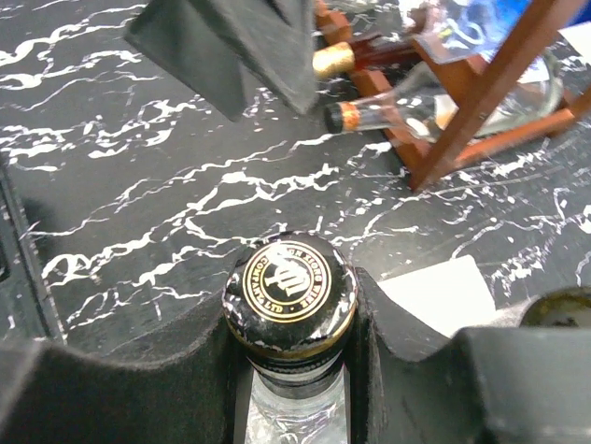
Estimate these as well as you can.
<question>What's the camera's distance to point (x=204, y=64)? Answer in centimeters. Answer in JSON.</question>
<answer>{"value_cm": 24.4}</answer>
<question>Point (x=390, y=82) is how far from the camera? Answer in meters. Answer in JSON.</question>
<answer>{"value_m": 0.455}</answer>
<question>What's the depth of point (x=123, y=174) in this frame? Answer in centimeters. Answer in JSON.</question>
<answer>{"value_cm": 40.4}</answer>
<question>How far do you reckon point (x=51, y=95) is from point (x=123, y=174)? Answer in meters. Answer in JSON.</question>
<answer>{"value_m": 0.123}</answer>
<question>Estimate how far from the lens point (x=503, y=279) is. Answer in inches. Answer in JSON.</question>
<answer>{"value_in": 15.3}</answer>
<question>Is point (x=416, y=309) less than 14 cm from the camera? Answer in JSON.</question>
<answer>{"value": false}</answer>
